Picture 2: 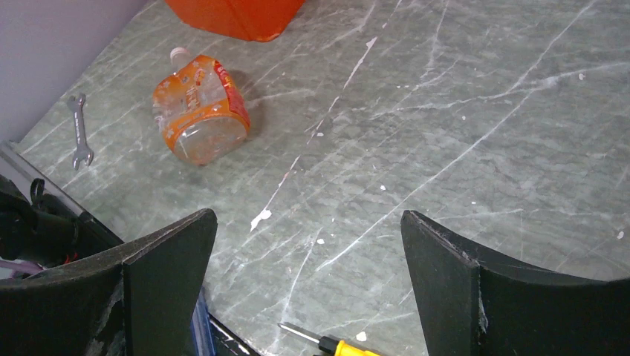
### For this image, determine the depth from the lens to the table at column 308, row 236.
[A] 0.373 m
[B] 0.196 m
A

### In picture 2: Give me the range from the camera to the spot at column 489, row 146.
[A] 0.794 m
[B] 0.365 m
B

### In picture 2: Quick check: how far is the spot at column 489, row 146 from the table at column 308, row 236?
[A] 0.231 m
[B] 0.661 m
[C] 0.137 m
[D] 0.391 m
A

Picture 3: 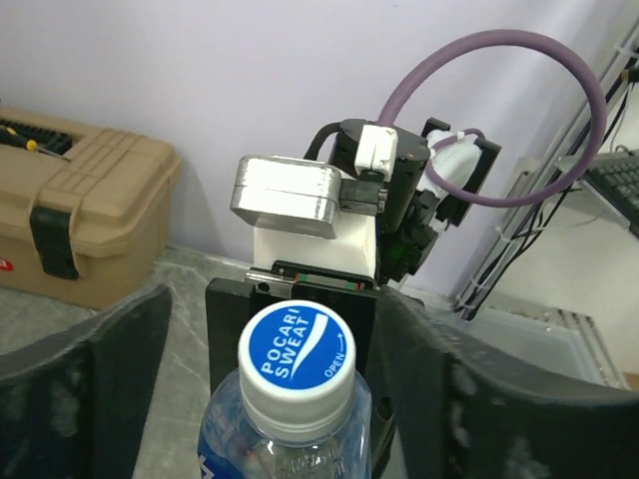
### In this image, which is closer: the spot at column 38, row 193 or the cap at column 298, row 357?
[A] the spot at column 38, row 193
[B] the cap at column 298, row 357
B

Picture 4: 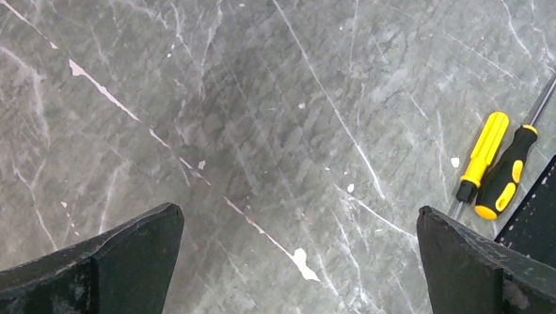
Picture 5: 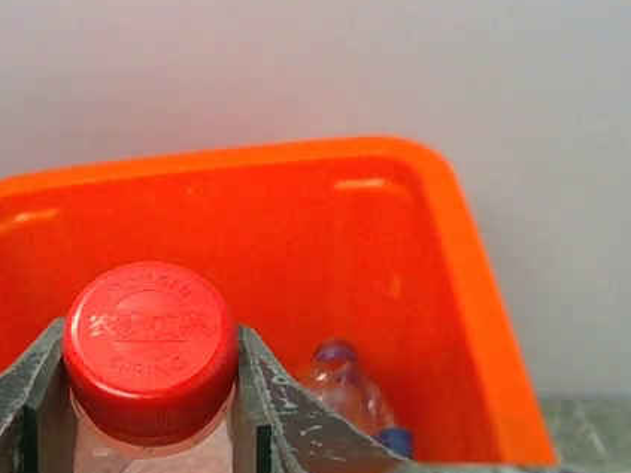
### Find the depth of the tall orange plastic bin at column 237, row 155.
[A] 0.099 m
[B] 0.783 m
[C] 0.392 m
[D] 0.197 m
C

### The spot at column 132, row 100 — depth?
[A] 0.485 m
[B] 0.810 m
A

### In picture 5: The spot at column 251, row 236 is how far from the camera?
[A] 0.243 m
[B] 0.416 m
B

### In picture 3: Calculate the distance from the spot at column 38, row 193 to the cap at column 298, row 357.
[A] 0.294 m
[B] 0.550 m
B

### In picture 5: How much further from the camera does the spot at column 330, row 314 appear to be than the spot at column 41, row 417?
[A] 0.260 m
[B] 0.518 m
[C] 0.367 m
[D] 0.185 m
C

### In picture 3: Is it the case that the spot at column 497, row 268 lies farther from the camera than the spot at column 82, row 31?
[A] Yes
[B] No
A

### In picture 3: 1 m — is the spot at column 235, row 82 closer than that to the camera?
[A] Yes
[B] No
A

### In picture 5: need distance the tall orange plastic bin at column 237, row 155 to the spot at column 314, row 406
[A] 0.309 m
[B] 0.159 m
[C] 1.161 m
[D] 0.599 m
A

